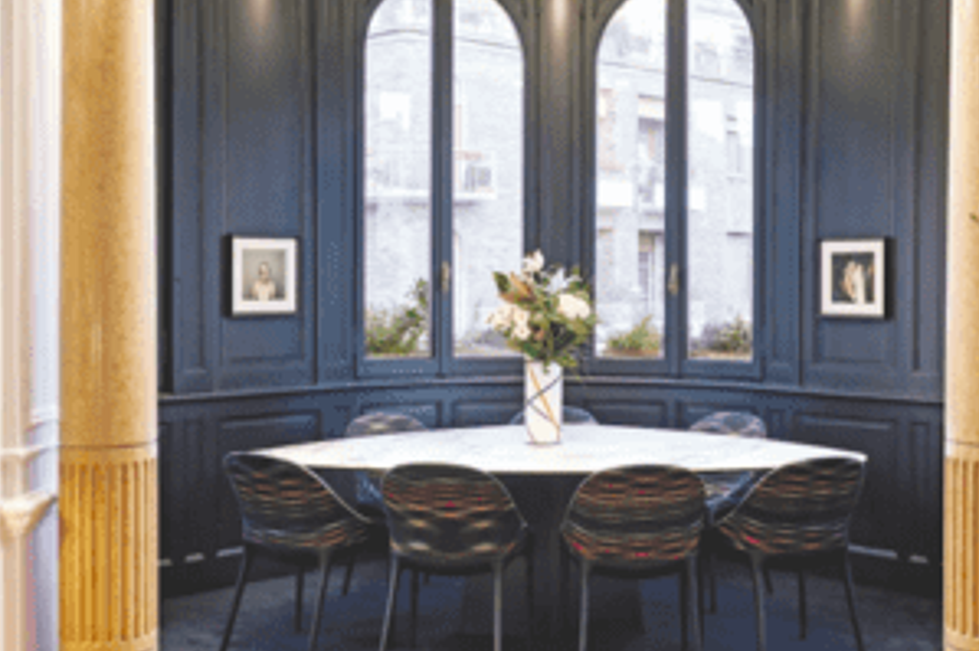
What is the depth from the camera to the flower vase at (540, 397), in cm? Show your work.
Edge pixels: (544, 361), (542, 446)
Real span across the view: about 38.5 cm
Span in the image = sqrt((544 - 542)^2 + (446 - 361)^2) = 85 px
Focal length: about 1170 px
Distance = focal length * real span / span in the image = 1170 * 38.5 / 85 = 529.9 cm
